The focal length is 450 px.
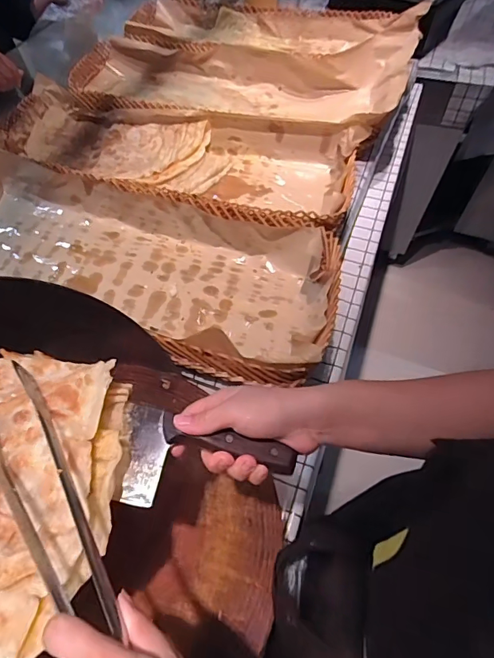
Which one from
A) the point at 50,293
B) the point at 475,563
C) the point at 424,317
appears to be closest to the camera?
the point at 475,563

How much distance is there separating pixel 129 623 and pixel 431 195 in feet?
5.88

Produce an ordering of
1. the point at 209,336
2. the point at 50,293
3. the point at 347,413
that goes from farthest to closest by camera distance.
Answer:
1. the point at 209,336
2. the point at 50,293
3. the point at 347,413

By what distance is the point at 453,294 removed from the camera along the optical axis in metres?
1.99

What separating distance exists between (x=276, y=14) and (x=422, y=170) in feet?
2.33

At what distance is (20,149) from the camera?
3.318 feet

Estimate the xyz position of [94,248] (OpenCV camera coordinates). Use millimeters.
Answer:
(-304, -161, 843)

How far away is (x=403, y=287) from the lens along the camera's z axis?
6.425 feet

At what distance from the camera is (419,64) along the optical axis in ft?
4.53

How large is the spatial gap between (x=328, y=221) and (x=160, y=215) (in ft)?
1.02

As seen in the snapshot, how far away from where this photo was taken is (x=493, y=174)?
1.70 m

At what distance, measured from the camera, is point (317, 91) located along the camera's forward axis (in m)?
1.19

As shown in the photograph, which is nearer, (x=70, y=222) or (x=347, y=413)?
(x=347, y=413)

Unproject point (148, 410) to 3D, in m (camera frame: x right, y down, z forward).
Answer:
(-0.100, 0.078, 0.434)

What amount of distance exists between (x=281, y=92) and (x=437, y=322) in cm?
112.1

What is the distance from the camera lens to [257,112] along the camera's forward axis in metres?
1.18

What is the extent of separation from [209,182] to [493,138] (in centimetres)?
110.3

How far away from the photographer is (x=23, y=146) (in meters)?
1.02

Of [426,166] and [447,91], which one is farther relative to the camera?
[426,166]

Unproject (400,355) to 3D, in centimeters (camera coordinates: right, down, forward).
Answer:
(55.3, 9.0, 181.2)

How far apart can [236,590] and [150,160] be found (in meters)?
0.88

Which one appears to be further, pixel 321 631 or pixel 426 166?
pixel 426 166

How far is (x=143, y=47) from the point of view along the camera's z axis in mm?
1289
